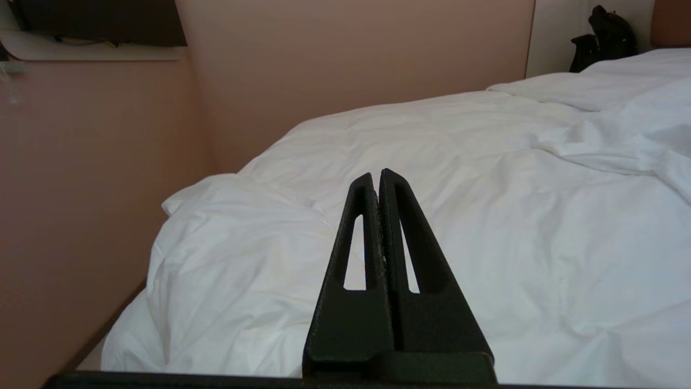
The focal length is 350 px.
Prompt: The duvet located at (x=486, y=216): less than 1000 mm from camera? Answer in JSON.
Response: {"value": true}

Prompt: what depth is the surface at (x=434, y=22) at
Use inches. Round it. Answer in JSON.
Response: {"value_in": 94}

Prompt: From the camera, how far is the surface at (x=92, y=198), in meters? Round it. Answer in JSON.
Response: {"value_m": 1.45}

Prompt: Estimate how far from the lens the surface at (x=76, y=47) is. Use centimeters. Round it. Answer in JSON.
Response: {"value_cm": 149}

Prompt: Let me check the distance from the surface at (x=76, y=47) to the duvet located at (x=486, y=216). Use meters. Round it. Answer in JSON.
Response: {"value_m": 1.79}

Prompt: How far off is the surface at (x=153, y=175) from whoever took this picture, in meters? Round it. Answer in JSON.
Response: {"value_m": 1.88}

